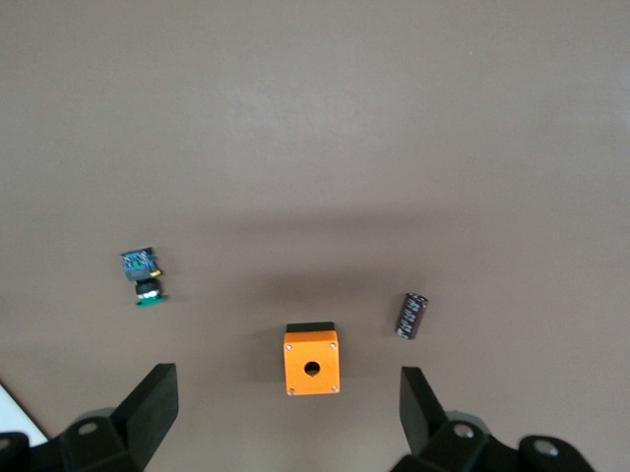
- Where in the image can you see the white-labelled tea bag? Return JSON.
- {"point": null}
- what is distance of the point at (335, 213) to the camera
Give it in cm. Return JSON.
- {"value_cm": 53.1}
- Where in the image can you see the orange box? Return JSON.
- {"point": [310, 362]}
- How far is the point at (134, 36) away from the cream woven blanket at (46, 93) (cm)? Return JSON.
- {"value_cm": null}
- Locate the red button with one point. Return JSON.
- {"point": null}
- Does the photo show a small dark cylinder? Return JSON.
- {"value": true}
